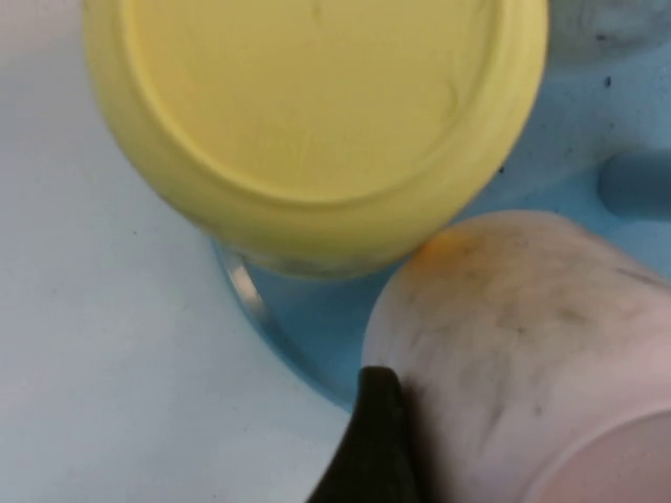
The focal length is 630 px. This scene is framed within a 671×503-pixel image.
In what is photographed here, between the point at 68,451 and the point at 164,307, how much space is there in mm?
68

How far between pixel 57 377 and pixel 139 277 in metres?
0.050

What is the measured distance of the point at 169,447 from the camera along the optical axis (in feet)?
0.800

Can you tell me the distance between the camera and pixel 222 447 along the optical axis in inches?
9.57

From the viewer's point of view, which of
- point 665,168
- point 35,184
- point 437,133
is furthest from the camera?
point 35,184

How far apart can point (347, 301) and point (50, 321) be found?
11.1cm

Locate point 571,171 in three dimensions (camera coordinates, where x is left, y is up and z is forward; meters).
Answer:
(-0.084, 0.033, 0.225)

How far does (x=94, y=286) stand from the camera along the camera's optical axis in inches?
9.36

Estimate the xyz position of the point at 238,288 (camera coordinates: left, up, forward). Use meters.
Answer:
(0.035, -0.009, 0.235)

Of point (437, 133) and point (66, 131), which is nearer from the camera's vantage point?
point (437, 133)

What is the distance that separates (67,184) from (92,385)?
0.247 feet

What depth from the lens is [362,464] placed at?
0.081 m

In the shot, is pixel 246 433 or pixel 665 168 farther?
pixel 246 433

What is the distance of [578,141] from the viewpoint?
22.3 centimetres

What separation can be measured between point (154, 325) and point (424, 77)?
177 mm

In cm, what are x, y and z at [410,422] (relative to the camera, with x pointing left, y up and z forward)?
(-1.2, -2.4, 9.7)

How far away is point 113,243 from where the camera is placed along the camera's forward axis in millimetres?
236

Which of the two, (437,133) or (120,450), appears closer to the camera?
(437,133)

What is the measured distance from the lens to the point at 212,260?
23.5cm

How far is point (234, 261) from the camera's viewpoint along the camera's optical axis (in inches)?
9.21

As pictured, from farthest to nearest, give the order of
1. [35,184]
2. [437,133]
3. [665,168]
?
[35,184] → [665,168] → [437,133]

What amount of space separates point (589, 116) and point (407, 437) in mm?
172

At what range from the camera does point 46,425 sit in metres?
0.244
